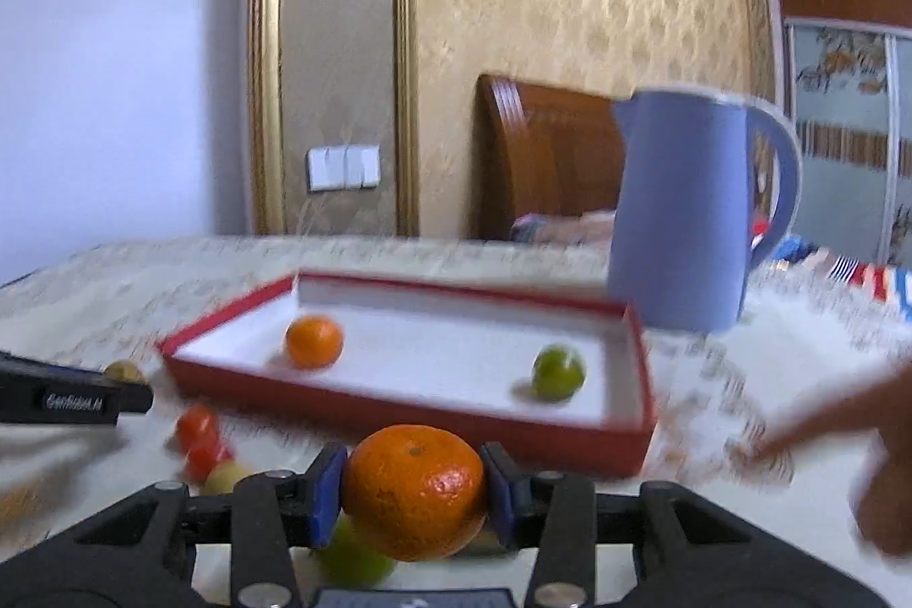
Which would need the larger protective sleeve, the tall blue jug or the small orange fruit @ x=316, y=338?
the tall blue jug
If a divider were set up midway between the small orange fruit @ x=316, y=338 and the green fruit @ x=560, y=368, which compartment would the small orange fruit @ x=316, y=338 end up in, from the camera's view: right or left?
left
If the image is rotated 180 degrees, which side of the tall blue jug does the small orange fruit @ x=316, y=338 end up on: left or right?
right
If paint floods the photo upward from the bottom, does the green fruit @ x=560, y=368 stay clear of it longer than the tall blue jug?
no
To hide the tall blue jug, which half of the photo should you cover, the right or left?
right
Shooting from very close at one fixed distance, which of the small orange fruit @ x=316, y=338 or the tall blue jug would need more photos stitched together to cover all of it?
the tall blue jug
